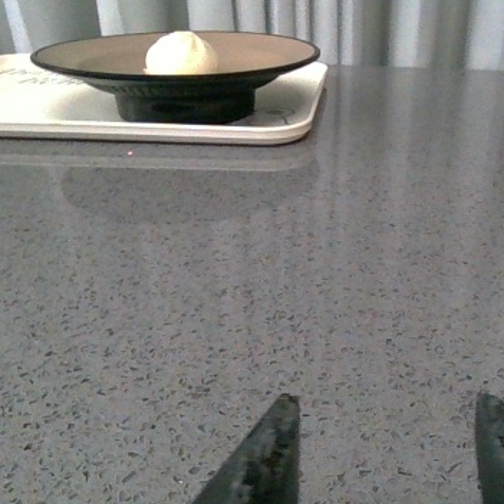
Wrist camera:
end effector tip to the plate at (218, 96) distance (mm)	367
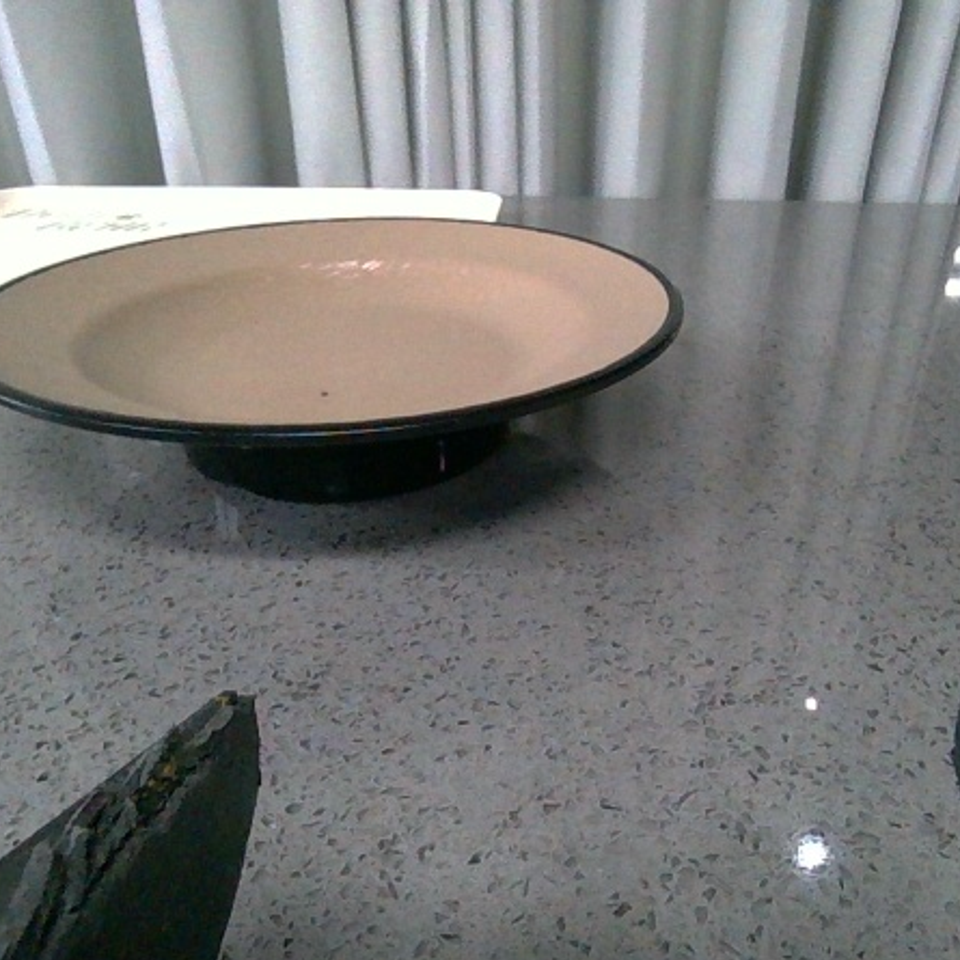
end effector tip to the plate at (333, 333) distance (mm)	266
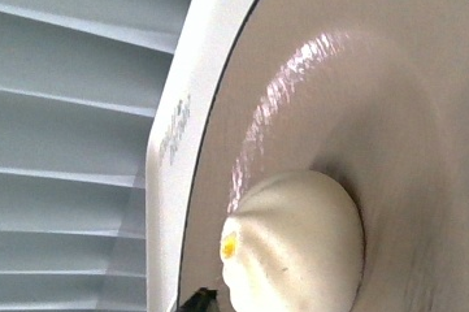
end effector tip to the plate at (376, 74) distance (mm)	87
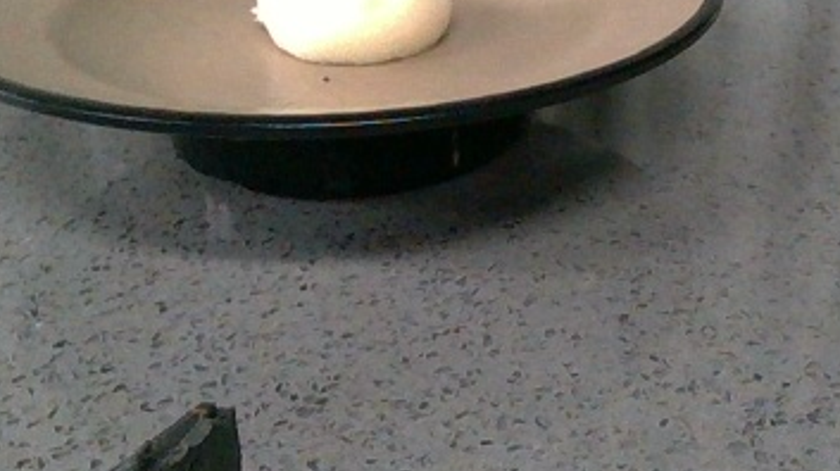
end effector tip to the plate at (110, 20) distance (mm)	253
